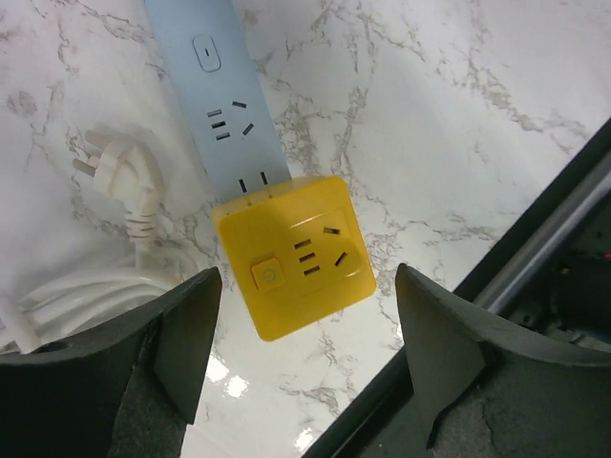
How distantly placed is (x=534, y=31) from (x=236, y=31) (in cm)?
23.6

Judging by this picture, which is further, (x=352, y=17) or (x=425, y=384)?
(x=352, y=17)

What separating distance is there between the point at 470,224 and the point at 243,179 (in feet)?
0.600

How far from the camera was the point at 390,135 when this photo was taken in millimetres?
261

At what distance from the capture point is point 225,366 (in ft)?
0.808

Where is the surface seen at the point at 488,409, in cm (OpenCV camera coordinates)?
(3.5, 3.6, 7.4)

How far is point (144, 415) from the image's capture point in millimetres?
83

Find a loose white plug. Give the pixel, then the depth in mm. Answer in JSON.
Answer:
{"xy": [119, 176], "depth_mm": 187}

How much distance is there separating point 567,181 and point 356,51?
0.725 feet

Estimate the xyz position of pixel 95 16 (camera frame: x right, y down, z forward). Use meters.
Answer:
(-0.117, -0.116, 0.200)

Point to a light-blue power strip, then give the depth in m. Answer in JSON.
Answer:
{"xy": [224, 95], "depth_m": 0.199}

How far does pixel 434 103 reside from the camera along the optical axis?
268 mm

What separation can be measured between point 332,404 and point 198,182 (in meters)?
0.185

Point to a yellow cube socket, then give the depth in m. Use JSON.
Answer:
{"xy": [296, 252], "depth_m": 0.160}

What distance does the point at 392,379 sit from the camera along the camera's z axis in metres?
0.295

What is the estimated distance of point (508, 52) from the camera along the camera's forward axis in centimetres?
28.2

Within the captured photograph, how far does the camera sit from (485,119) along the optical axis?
0.283 meters

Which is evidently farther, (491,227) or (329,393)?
(491,227)

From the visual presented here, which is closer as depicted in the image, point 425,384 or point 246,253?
point 425,384

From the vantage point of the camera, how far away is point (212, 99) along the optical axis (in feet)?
0.649
